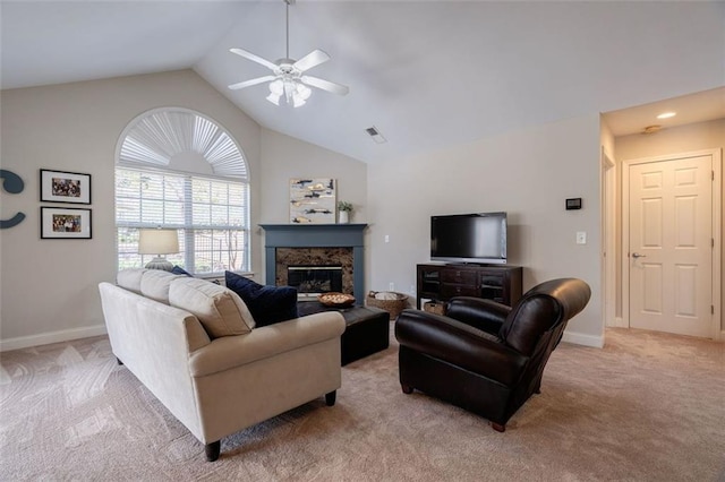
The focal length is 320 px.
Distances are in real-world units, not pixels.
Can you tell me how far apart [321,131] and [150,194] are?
7.95 ft

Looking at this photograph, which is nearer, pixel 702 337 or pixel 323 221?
pixel 702 337

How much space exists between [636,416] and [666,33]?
262cm

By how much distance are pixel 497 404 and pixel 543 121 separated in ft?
9.88

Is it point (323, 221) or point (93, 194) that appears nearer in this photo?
point (93, 194)

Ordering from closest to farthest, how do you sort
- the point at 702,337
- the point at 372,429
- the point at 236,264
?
1. the point at 372,429
2. the point at 702,337
3. the point at 236,264

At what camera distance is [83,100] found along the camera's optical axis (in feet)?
11.7

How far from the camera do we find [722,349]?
3123 millimetres

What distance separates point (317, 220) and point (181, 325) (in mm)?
3779

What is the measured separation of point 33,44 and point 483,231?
4.44 metres

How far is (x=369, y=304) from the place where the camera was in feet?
15.1

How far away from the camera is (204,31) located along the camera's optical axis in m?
3.38

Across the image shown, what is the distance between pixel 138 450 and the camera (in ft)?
5.49

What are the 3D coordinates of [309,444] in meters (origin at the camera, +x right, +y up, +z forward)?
(-0.28, -1.07, 1.71)

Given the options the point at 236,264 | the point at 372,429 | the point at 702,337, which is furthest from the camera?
the point at 236,264

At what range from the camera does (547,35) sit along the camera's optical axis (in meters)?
2.53

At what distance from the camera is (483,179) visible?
399 cm

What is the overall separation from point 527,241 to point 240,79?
4.05 m

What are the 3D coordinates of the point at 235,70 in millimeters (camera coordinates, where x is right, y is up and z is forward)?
(-1598, 2137, 4066)

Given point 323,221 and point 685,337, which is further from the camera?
point 323,221

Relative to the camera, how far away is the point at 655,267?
12.3 ft

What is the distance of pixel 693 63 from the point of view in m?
2.51

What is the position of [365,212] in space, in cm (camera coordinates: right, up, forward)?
(5, 47, 525)
